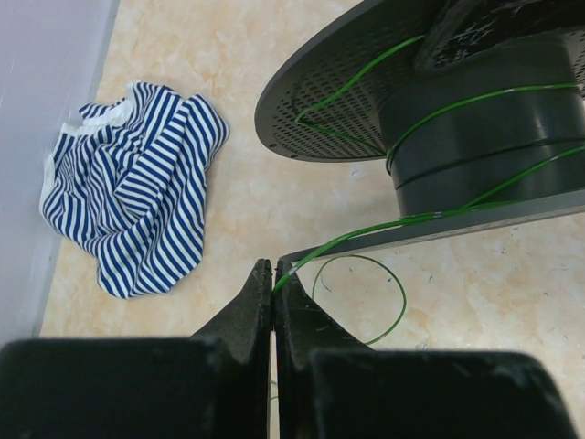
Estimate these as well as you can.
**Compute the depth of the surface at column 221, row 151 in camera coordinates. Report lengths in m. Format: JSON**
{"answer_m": 0.424}

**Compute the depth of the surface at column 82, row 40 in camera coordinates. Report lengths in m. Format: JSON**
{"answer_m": 0.502}

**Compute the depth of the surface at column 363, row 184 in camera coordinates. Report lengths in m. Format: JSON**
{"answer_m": 0.372}

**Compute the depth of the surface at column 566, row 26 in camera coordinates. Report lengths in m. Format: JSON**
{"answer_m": 0.120}

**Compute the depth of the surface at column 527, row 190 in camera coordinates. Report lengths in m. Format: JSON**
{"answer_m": 0.143}

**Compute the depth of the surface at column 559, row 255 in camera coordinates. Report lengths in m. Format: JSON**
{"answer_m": 0.316}

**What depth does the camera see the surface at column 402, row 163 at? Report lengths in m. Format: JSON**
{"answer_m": 0.173}

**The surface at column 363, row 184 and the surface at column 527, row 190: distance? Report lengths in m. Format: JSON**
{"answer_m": 0.231}

